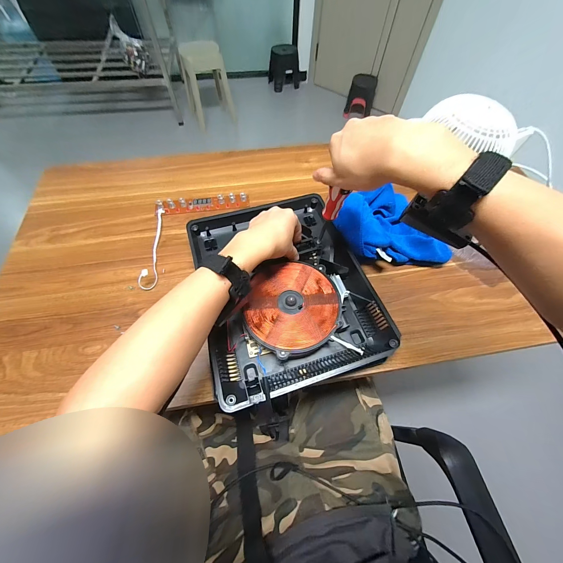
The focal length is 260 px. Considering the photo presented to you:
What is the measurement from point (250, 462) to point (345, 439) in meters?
0.191

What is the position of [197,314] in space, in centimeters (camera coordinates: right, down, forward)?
(-8.1, 3.2, 24.9)

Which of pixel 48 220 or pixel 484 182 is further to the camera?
pixel 48 220

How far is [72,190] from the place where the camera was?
58.9 centimetres

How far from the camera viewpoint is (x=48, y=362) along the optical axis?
16.06 inches

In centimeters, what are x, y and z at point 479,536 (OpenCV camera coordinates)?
(28.7, 37.0, 37.2)

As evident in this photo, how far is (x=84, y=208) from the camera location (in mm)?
563

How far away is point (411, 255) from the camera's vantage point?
0.496m

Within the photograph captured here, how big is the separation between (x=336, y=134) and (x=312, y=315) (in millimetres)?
245

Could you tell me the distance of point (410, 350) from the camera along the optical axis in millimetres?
432

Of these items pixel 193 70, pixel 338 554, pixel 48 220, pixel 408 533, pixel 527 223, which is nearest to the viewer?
pixel 527 223

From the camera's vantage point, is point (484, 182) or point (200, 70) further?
point (200, 70)

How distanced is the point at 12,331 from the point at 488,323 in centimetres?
80.5

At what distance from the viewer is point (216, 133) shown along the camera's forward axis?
2138mm

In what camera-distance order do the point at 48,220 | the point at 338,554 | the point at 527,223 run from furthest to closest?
1. the point at 48,220
2. the point at 338,554
3. the point at 527,223

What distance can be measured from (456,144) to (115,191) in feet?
2.181

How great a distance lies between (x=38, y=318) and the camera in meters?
0.444

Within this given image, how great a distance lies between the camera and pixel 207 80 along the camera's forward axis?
1946mm

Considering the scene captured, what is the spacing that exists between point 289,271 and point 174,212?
0.313 m

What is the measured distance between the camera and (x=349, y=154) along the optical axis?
27.0 centimetres

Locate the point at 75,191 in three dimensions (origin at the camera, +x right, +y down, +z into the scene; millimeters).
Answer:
(-471, -205, 587)

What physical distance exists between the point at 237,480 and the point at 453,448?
38.2cm

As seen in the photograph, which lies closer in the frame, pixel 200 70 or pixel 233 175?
pixel 233 175
